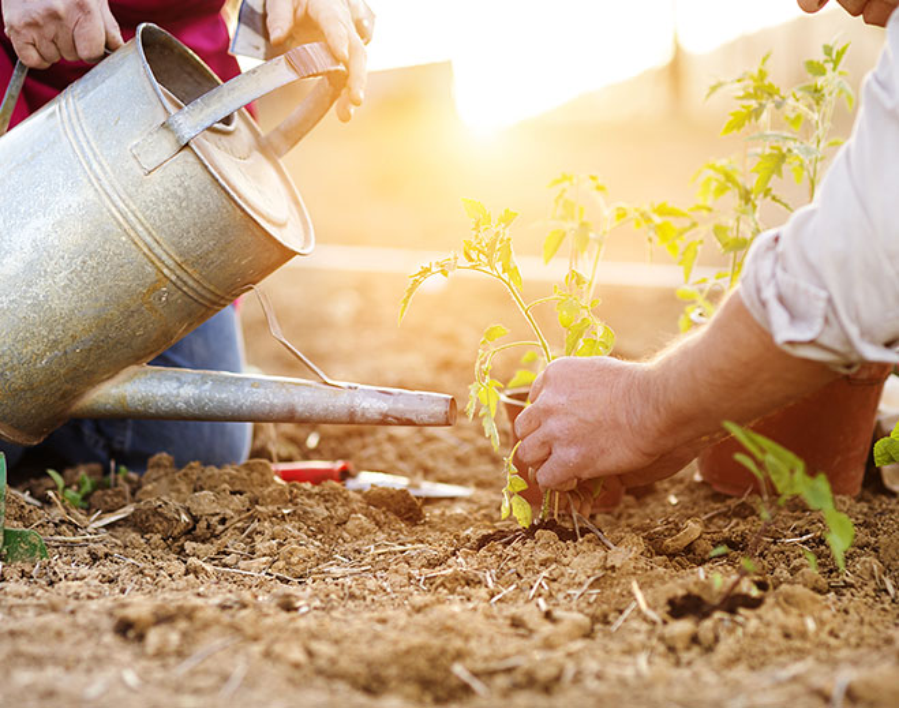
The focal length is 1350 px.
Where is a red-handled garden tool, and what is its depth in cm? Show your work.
Location: (363, 479)
Opposite edges: (272, 465), (471, 493)
Size in the image = √((471 − 272)² + (493 − 465)²) = 201 px
Actual size ≈ 19.5 cm
Depth = focal length × actual size ÷ size in the image = 1350 × 19.5 ÷ 201 = 131.0 cm
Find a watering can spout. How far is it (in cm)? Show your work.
Location: (258, 399)
Opposite edges: (89, 393), (454, 407)
Size in the image = √((454 − 89)² + (407 − 393)²) = 365 px
Actual size ≈ 29.0 cm
Depth = focal length × actual size ÷ size in the image = 1350 × 29.0 ÷ 365 = 107.3 cm
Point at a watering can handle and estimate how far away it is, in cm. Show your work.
Location: (246, 94)
Opposite edges: (131, 152), (344, 70)
Size in the image = √((344 − 131)² + (152 − 70)²) = 228 px
Actual size ≈ 17.0 cm
Depth = focal length × actual size ÷ size in the image = 1350 × 17.0 ÷ 228 = 100.7 cm
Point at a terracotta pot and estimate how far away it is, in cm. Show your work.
Location: (812, 435)
Opposite edges: (705, 480), (879, 400)
Size in the image = √((879 − 705)² + (480 − 400)²) = 192 px
Actual size ≈ 16.1 cm
Depth = focal length × actual size ÷ size in the image = 1350 × 16.1 ÷ 192 = 113.2 cm
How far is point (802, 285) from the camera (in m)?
0.84
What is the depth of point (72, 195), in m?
1.01
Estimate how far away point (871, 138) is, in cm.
83.3
